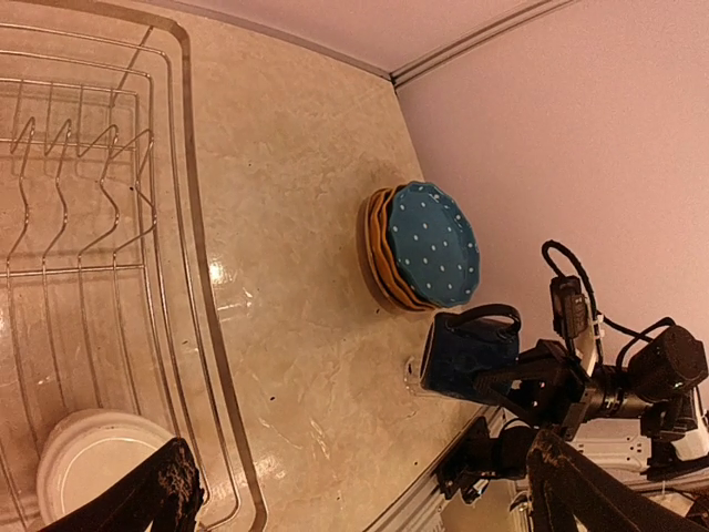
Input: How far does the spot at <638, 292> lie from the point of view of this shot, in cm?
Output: About 59.1cm.
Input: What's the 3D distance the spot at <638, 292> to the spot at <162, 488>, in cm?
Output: About 76.8cm.
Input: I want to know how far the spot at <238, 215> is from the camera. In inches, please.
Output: About 16.0in.
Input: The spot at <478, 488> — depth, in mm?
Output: About 637mm.
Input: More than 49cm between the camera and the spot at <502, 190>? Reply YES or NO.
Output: YES.
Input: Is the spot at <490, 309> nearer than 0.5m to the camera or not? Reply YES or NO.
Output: YES.
